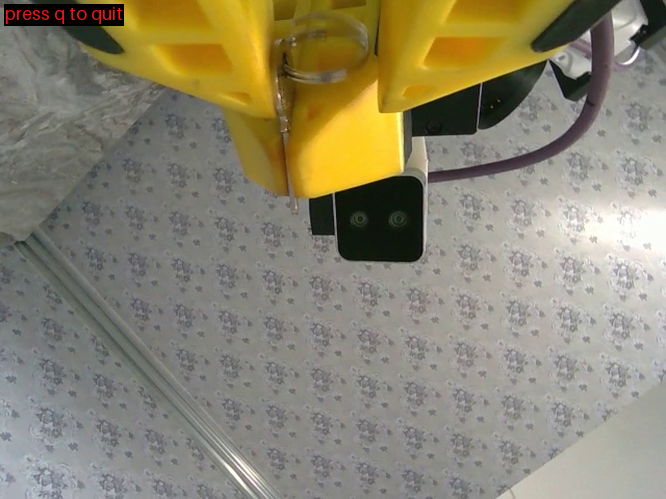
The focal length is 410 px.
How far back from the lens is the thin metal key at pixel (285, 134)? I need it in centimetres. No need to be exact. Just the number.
9

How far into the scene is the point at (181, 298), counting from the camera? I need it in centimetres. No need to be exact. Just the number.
76

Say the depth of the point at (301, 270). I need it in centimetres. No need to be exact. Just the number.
73

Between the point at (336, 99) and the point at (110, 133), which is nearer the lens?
point at (336, 99)

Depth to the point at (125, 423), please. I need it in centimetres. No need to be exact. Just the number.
67

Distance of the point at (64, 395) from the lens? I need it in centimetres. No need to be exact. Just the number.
62

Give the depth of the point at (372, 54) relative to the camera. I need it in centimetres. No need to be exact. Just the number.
10

